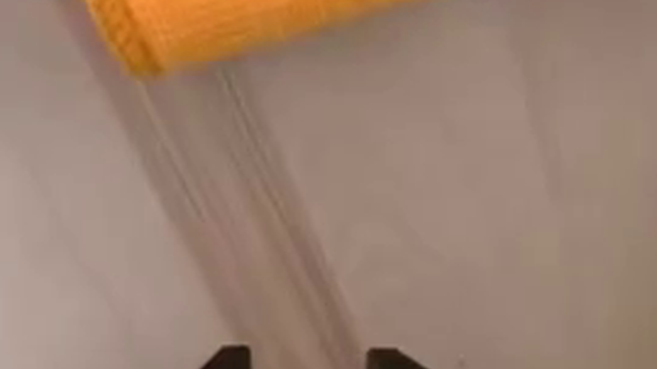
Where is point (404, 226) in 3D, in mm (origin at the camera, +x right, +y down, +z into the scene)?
(14, 8, 157)

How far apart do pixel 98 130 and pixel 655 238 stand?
0.11 m

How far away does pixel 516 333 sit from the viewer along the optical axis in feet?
0.55

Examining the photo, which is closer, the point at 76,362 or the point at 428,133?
the point at 428,133

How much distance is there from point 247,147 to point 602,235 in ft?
0.23

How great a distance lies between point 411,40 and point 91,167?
2.58 inches

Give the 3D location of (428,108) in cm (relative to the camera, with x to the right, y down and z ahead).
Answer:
(1.8, -1.3, 14.6)

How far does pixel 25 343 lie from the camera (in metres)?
0.17

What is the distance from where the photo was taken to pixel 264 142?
0.15 metres

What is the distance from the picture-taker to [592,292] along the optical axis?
0.537 ft

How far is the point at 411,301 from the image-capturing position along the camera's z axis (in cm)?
16.6

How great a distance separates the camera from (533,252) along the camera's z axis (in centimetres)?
16.0

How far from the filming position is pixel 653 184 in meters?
0.15

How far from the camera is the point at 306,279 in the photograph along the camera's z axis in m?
0.16

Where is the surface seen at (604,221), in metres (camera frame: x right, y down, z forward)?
(0.052, 0.007, 0.156)

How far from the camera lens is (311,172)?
6.00 inches

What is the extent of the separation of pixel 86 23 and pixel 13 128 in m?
0.03

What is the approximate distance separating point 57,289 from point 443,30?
0.315 feet

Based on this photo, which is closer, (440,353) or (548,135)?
(548,135)

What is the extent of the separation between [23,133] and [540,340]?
0.375ft
